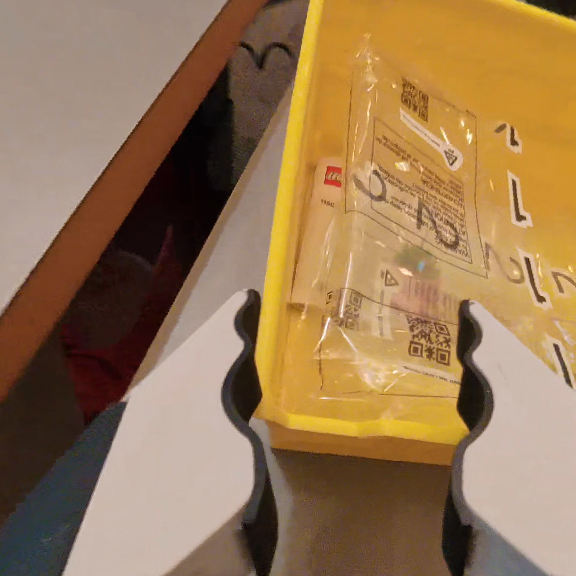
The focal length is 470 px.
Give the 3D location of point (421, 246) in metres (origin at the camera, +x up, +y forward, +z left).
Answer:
(0.017, 0.201, -0.059)

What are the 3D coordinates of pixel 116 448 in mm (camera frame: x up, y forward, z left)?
(-29, 85, 29)

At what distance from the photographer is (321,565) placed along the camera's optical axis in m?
0.187

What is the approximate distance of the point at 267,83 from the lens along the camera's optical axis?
1.270 meters

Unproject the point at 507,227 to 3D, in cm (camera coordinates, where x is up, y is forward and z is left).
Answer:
(3.3, 24.7, -12.2)

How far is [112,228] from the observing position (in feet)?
0.696

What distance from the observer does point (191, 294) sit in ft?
0.799

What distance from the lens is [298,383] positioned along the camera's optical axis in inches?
7.33

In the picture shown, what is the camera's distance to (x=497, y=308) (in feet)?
0.689

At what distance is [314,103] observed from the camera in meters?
0.230

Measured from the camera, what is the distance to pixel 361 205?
0.193 metres

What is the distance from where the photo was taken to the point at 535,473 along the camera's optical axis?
0.068 m
